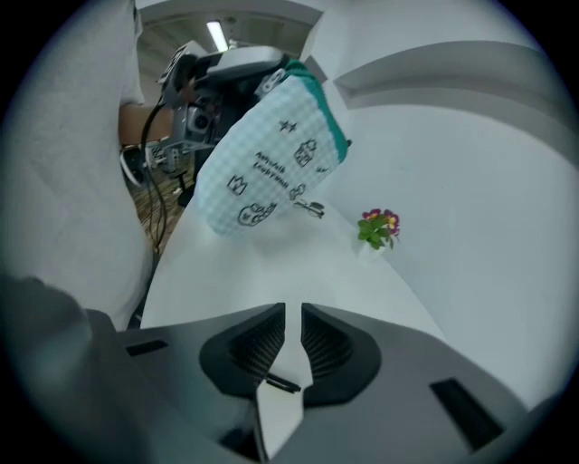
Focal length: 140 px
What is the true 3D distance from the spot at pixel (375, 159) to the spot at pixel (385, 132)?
roughly 14.2 cm
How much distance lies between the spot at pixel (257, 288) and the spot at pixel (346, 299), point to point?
The distance is about 17.9 cm.
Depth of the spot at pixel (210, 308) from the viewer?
Maybe 18.0 cm.
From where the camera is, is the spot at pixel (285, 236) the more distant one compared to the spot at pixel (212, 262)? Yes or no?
yes
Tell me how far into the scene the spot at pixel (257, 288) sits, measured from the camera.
Looks like 23.2 cm.
